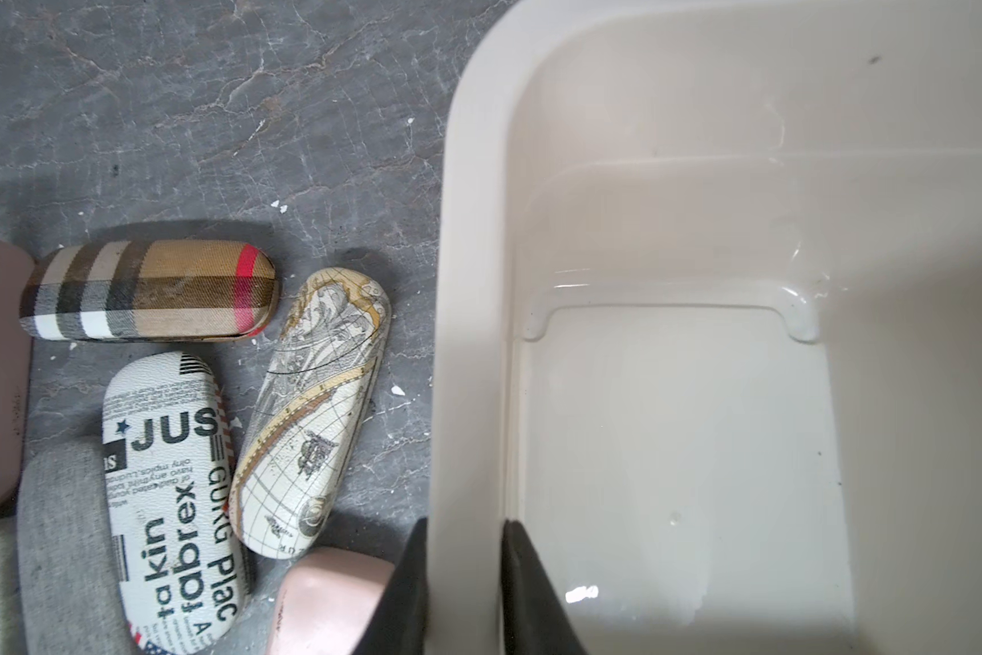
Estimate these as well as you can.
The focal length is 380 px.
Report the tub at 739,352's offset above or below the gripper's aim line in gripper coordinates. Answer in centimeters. You'd move 2.4 cm down.
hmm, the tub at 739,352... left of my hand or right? The answer is right.
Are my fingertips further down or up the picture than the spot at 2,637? In the picture, the fingertips appear further up.
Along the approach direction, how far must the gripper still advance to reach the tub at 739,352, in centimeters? The tub at 739,352 is 12.2 cm ahead.
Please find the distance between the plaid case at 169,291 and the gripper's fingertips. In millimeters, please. That's about 232 mm.
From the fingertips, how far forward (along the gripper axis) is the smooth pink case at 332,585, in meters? Around 0.061 m to go.
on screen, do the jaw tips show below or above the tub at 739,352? The jaw tips appear below the tub at 739,352 in the image.
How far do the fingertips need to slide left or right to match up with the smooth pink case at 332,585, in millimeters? Roughly 77 mm to the left.
